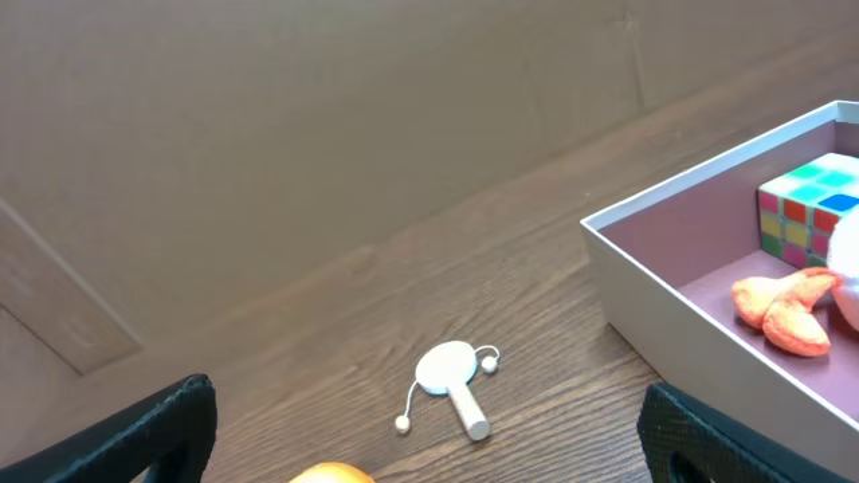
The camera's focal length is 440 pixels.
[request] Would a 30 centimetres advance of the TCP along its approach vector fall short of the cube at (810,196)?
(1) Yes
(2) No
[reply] (2)
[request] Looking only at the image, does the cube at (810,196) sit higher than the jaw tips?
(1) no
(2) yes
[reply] (2)
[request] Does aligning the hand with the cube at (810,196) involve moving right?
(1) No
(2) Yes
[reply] (2)
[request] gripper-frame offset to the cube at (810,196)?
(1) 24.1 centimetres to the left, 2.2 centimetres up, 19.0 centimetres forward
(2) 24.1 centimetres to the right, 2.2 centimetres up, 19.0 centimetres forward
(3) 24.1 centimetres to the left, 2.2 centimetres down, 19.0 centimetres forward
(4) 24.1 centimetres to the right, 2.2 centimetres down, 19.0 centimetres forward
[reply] (4)
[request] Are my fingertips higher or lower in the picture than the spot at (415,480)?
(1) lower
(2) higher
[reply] (2)
